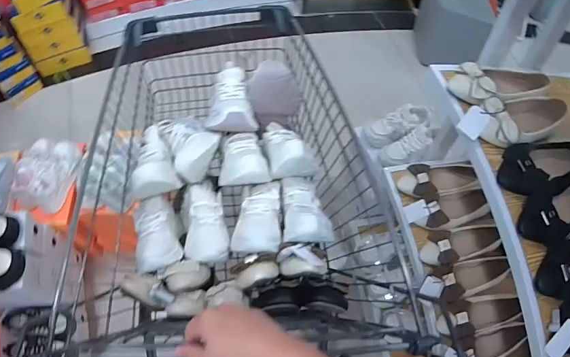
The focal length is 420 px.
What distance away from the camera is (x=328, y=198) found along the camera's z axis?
2.712 feet

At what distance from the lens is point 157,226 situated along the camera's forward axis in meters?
0.763

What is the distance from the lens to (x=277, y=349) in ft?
1.076

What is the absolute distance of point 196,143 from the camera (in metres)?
0.806

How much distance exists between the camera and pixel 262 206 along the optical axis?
784 mm

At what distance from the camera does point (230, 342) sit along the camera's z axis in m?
0.341

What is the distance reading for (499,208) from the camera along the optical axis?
2.068 feet

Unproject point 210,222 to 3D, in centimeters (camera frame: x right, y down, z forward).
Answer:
(-14.2, 8.4, 78.6)

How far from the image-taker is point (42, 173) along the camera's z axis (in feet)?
3.368

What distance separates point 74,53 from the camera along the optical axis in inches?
68.75

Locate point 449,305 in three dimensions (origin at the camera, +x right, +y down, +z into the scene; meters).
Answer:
(0.392, 0.259, 0.878)
